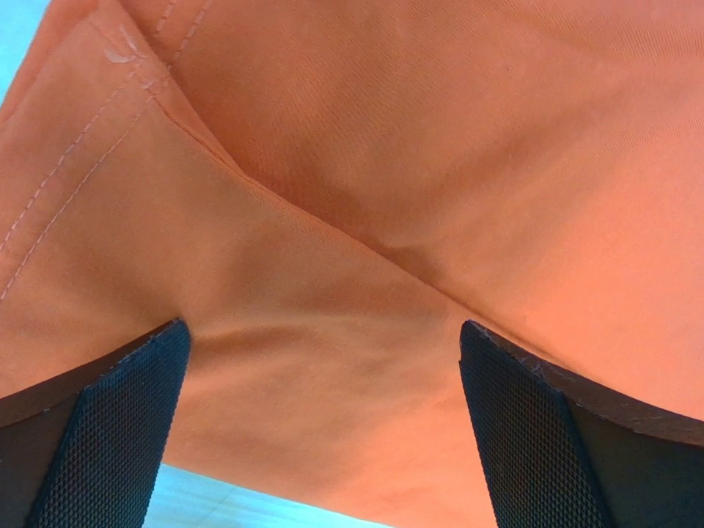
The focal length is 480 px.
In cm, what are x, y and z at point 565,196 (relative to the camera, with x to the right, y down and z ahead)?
(7.1, -2.3, 16.3)

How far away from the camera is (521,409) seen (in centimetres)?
10.4

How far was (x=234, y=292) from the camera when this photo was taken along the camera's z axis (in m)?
0.145

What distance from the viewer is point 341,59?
0.400 ft

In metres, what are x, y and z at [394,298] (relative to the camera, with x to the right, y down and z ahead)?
(0.014, 0.012, 0.162)

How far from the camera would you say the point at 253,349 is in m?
0.158

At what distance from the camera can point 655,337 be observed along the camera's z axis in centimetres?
21.6

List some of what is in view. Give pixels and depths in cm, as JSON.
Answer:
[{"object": "hemmed fabric", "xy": [322, 275], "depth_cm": 14.9}]

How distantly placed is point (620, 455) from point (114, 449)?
92 millimetres

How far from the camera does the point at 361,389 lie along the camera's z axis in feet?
0.590

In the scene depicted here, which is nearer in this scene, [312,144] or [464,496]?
[312,144]

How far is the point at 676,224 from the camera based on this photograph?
18.3cm

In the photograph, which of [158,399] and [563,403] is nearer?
[563,403]

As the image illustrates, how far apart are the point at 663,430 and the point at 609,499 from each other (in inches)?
0.52

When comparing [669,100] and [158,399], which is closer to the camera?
[158,399]

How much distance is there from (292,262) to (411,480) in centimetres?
13.6

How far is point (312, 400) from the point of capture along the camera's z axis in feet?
0.584

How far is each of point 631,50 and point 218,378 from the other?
0.163 metres
